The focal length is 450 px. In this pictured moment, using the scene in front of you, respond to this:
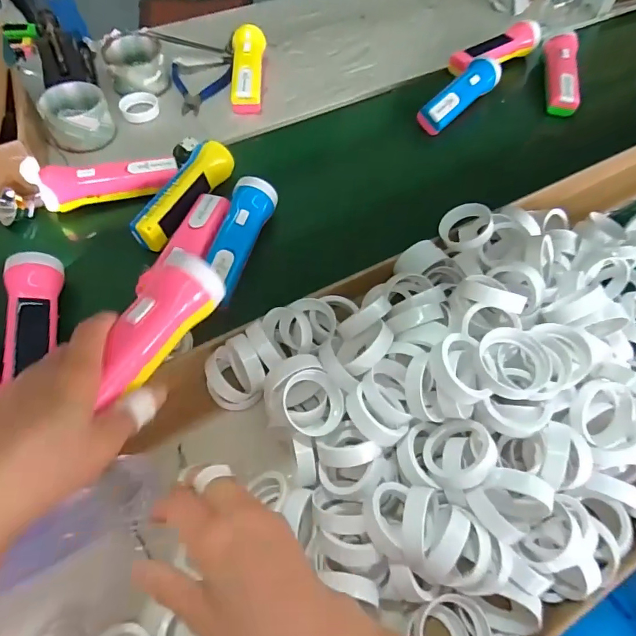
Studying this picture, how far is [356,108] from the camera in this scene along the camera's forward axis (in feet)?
2.244

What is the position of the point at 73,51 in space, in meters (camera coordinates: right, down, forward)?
(-0.354, -0.385, 0.646)

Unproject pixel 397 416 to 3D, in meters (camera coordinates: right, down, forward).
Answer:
(0.063, 0.078, 0.355)

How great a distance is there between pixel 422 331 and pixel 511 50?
64.4cm

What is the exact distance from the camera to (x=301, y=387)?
39.7cm

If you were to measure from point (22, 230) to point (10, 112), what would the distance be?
14.4 centimetres

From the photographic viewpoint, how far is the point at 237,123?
0.658 m

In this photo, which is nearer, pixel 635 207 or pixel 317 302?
pixel 317 302

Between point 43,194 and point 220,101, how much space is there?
29.4cm

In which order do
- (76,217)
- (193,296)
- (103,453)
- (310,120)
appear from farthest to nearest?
(310,120) → (76,217) → (193,296) → (103,453)

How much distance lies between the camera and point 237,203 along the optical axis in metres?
0.524

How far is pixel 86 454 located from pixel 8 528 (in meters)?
0.049

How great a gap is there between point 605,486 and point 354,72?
67.9cm

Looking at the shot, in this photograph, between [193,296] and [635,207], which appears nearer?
[193,296]

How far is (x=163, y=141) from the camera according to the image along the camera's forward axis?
636 mm

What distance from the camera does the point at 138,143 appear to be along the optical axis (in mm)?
629

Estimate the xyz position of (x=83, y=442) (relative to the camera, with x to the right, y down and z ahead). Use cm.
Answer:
(-13.4, 7.1, 25.5)

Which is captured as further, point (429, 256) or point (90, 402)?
point (429, 256)

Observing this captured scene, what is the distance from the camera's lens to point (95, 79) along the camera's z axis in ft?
2.255

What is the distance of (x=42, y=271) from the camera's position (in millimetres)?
467

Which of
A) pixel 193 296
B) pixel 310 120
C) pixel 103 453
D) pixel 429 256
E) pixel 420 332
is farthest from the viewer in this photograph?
pixel 310 120

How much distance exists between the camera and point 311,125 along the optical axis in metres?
0.681

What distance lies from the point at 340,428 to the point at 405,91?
0.575m
